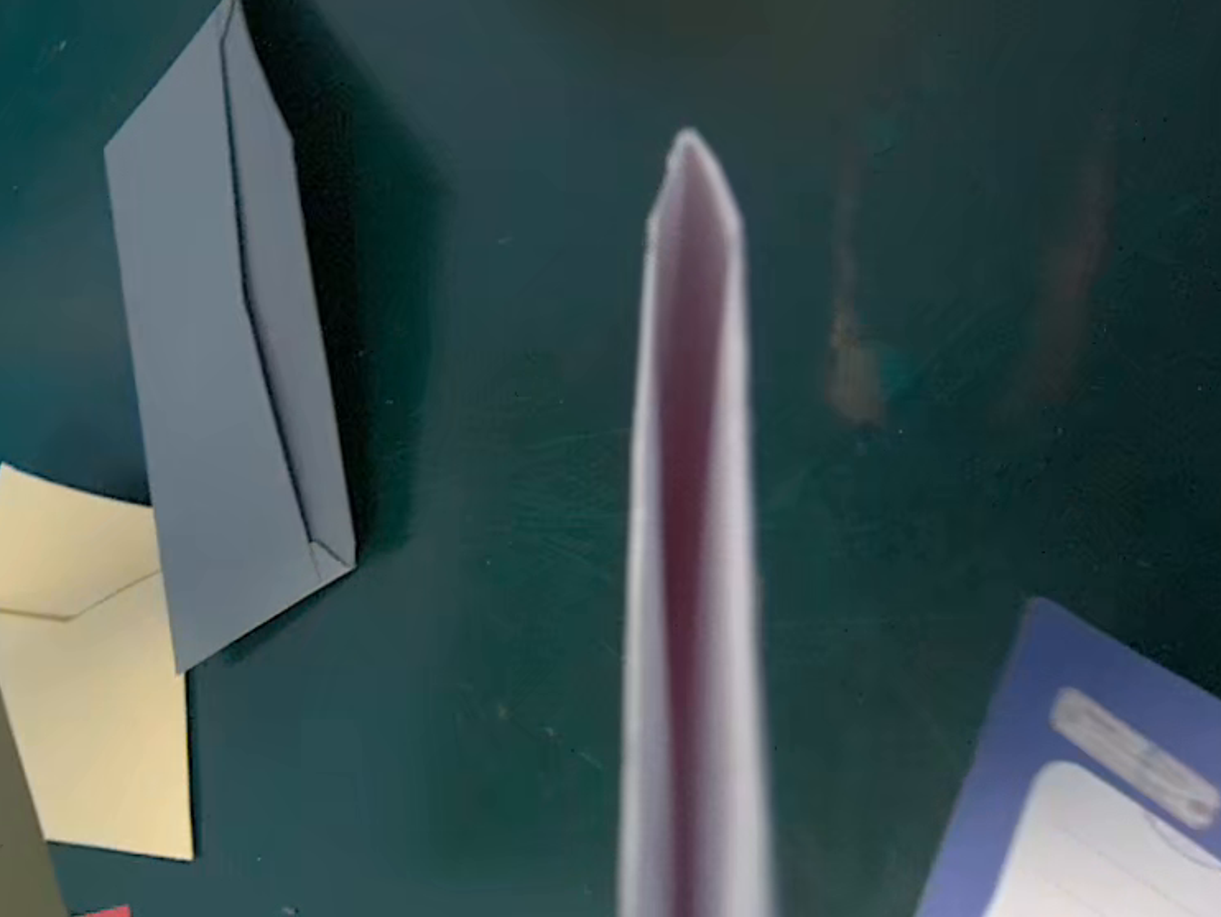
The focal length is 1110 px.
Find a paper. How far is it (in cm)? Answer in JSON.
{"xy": [63, 558], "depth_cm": 50.1}
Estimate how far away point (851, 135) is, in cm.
23.4
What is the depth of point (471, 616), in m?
0.31
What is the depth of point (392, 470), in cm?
34.0
